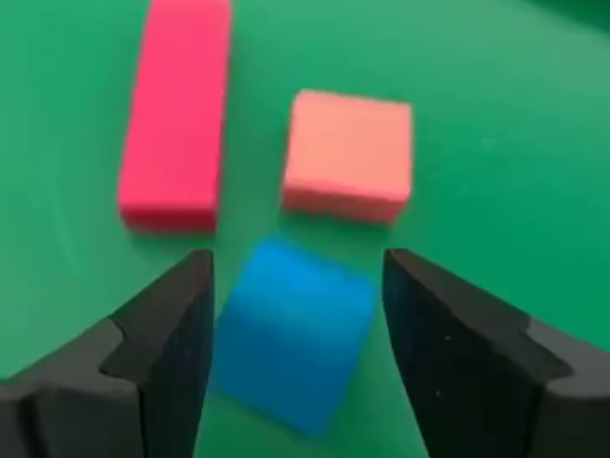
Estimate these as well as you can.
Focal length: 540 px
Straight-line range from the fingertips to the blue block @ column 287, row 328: 0.015 m.
